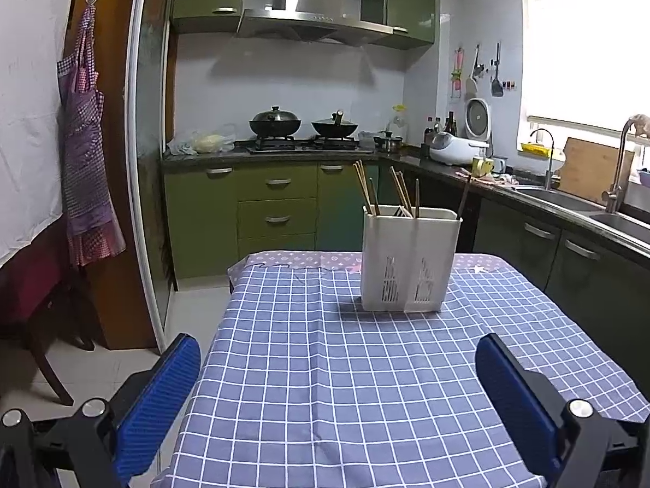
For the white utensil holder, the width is 14.1 centimetres.
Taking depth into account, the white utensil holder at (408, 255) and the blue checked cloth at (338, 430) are 27.5 centimetres apart.
